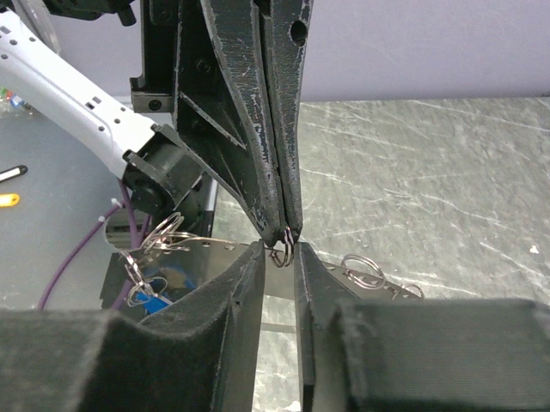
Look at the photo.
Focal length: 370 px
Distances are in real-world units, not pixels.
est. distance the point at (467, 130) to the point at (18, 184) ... 0.73m
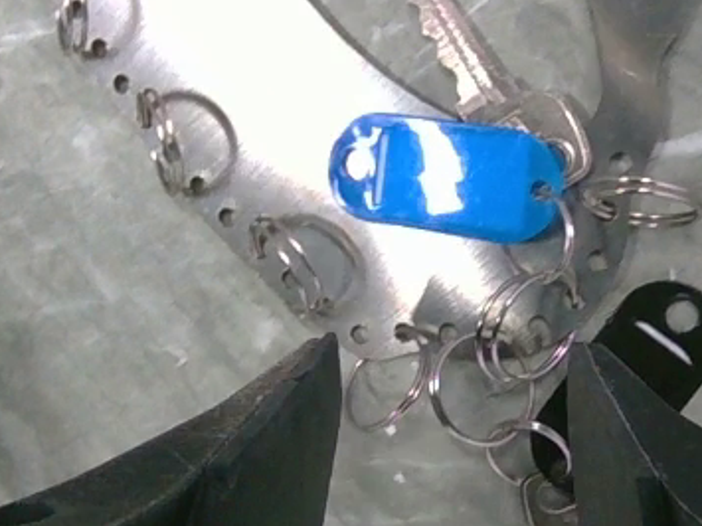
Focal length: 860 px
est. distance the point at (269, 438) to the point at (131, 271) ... 0.11m
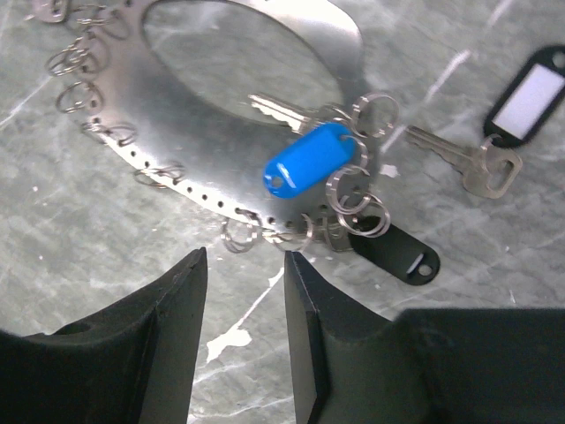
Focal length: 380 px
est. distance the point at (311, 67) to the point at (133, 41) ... 0.10m
